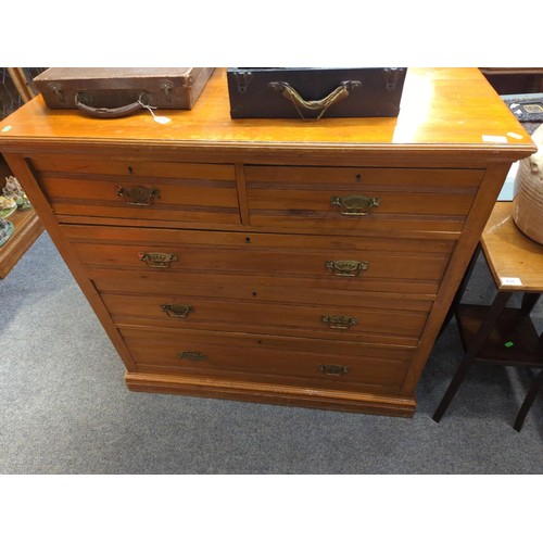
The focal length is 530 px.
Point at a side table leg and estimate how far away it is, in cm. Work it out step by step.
Pixel: (472, 351)
Endpoints: (436, 421), (505, 292)
Apparent size = √((505 − 436)² + (421 − 292)²) = 146 px
Actual size ≈ 41.6 cm
Distance = focal length × actual size ÷ apparent size = 530 × 41.6 ÷ 146 = 151.0 cm
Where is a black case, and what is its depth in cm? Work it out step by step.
Pixel: (314, 91)
Endpoints: (229, 93), (401, 91)
Apparent size = √((401 − 229)² + (93 − 91)²) = 172 px
Actual size ≈ 38.2 cm
Distance = focal length × actual size ÷ apparent size = 530 × 38.2 ÷ 172 = 117.7 cm
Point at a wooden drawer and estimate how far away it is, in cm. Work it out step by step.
Pixel: (265, 255)
Endpoints: (73, 245), (444, 265)
Apparent size = √((444 − 73)² + (265 − 245)²) = 372 px
Actual size ≈ 97.2 cm
Distance = focal length × actual size ÷ apparent size = 530 × 97.2 ÷ 372 = 138.5 cm
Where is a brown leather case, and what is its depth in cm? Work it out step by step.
Pixel: (121, 89)
Endpoints: (38, 89), (203, 87)
Apparent size = √((203 − 38)² + (89 − 87)²) = 165 px
Actual size ≈ 39.0 cm
Distance = focal length × actual size ÷ apparent size = 530 × 39.0 ÷ 165 = 125.3 cm
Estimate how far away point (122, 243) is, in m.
1.427
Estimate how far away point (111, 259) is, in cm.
147.5
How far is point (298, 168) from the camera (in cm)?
121.0
